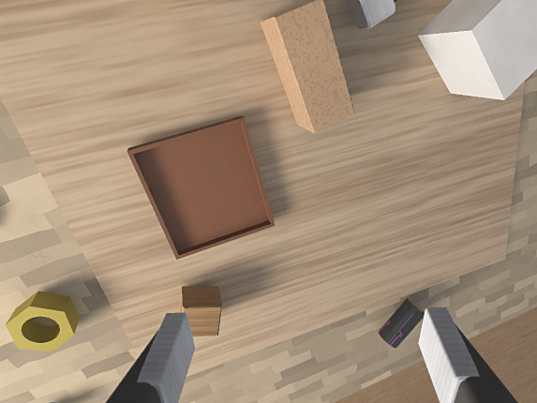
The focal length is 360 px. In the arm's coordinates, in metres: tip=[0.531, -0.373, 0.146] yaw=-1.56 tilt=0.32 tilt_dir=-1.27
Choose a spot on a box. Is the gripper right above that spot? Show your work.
Box: pixel (309, 66)
Spot straight below the gripper: (223, 159)
Gap right in the image ≈ 0.059 m
Gap up in the image ≈ 0.064 m
Image right, in the arm's axes = (cos(yaw), sin(yaw)) = (cos(-1.56), sin(-1.56)) = (0.011, -1.000)
Image up, in the arm's axes = (-sin(yaw), cos(yaw)) = (1.000, 0.011)
Move = gap right × image right + gap up × image up = 0.059 × (0.011, -1.000) + 0.064 × (1.000, 0.011) = (0.065, -0.058) m
Goal = tip + move = (0.531, -0.373) + (0.065, -0.058) = (0.596, -0.431) m
Distance to move = √(0.065² + (-0.058)²) = 0.087 m
Lined up (within 0.02 m)? 0.087 ≥ 0.02, so no
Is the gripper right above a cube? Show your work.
Cube: pixel (201, 308)
Spot straight below the gripper: (223, 159)
Gap right in the image ≈ -0.034 m
Gap up in the image ≈ -0.113 m
Image right, in the arm's axes = (cos(yaw), sin(yaw)) = (cos(-1.56), sin(-1.56)) = (0.011, -1.000)
Image up, in the arm's axes = (-sin(yaw), cos(yaw)) = (1.000, 0.011)
Move = gap right × image right + gap up × image up = -0.034 × (0.011, -1.000) + (-0.113) × (1.000, 0.011) = (-0.113, 0.033) m
Goal = tip + move = (0.531, -0.373) + (-0.113, 0.033) = (0.418, -0.340) m
Distance to move = √((-0.113)² + 0.033²) = 0.118 m
Lined up (within 0.02 m)? 0.118 ≥ 0.02, so no
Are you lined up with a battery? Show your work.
Battery: pixel (401, 322)
Spot straight below the gripper: (223, 159)
Gap right in the image ≈ 0.164 m
Gap up in the image ≈ -0.191 m
Image right, in the arm's axes = (cos(yaw), sin(yaw)) = (cos(-1.56), sin(-1.56)) = (0.011, -1.000)
Image up, in the arm's axes = (-sin(yaw), cos(yaw)) = (1.000, 0.011)
Move = gap right × image right + gap up × image up = 0.164 × (0.011, -1.000) + (-0.191) × (1.000, 0.011) = (-0.189, -0.166) m
Goal = tip + move = (0.531, -0.373) + (-0.189, -0.166) = (0.342, -0.539) m
Distance to move = √((-0.189)² + (-0.166)²) = 0.252 m
Lined up (within 0.02 m)? 0.252 ≥ 0.02, so no
